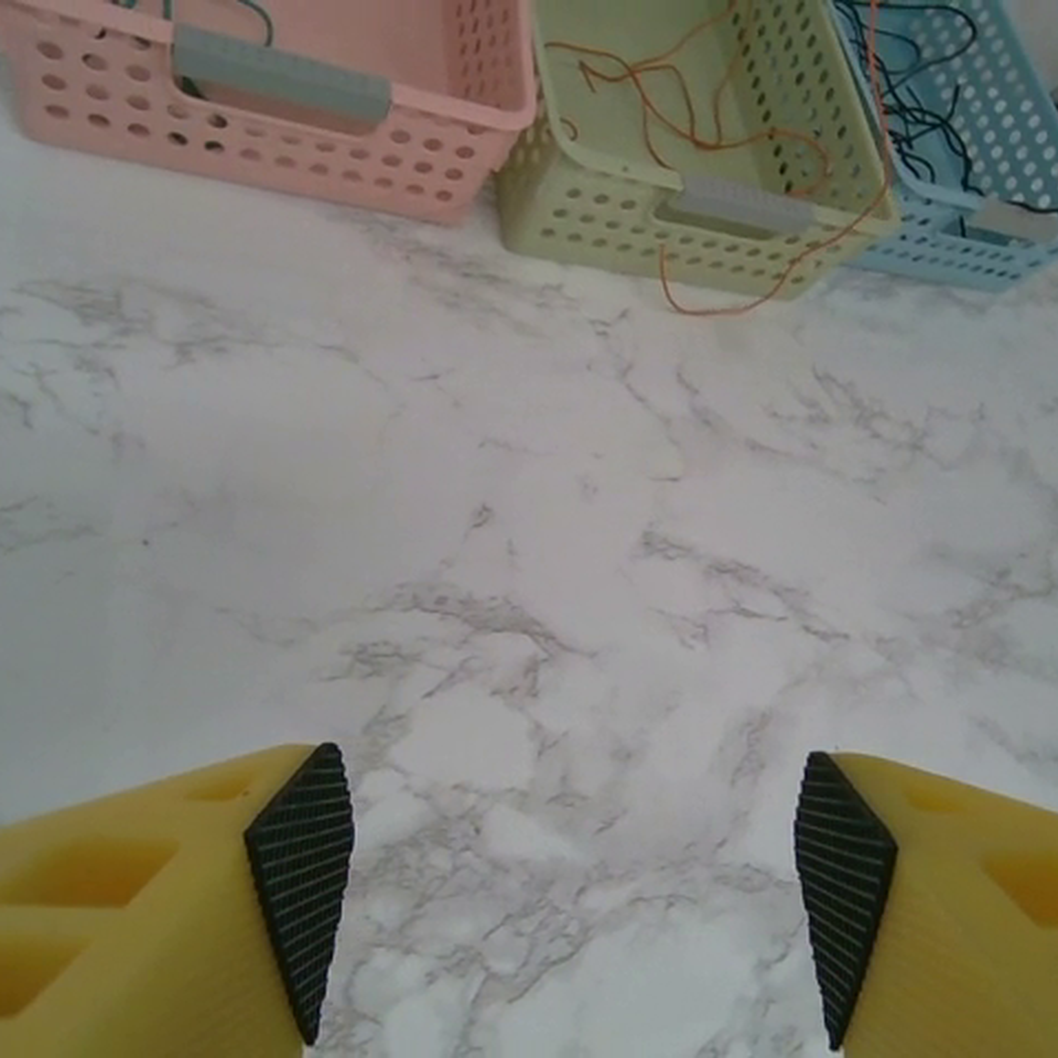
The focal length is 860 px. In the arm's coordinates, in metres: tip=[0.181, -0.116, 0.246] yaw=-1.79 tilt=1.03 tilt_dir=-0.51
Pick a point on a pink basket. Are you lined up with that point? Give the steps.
Pink basket: at (93, 60)
Where the gripper would land if lowered straight down: (271, 889)
Gap right in the image ≈ -0.121 m
Gap up in the image ≈ 0.285 m
Image right, in the arm's axes = (cos(yaw), sin(yaw)) = (cos(-1.79), sin(-1.79)) = (-0.217, -0.976)
Image up, in the arm's axes = (-sin(yaw), cos(yaw)) = (0.976, -0.217)
Move = gap right × image right + gap up × image up = -0.121 × (-0.217, -0.976) + 0.285 × (0.976, -0.217) = (0.304, 0.056) m
Goal = tip + move = (0.181, -0.116) + (0.304, 0.056) = (0.485, -0.060) m
Length of the move = √(0.304² + 0.056²) = 0.309 m
Lined up (within 0.02 m)? 0.309 ≥ 0.02, so no
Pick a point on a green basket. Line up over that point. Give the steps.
Green basket: at (587, 197)
Where the gripper would land if lowered straight down: (271, 889)
Gap right in the image ≈ 0.088 m
Gap up in the image ≈ 0.305 m
Image right, in the arm's axes = (cos(yaw), sin(yaw)) = (cos(-1.79), sin(-1.79)) = (-0.217, -0.976)
Image up, in the arm's axes = (-sin(yaw), cos(yaw)) = (0.976, -0.217)
Move = gap right × image right + gap up × image up = 0.088 × (-0.217, -0.976) + 0.305 × (0.976, -0.217) = (0.279, -0.152) m
Goal = tip + move = (0.181, -0.116) + (0.279, -0.152) = (0.460, -0.268) m
Length of the move = √(0.279² + (-0.152)²) = 0.318 m
Lined up already (within 0.02 m)? 0.318 ≥ 0.02, so no
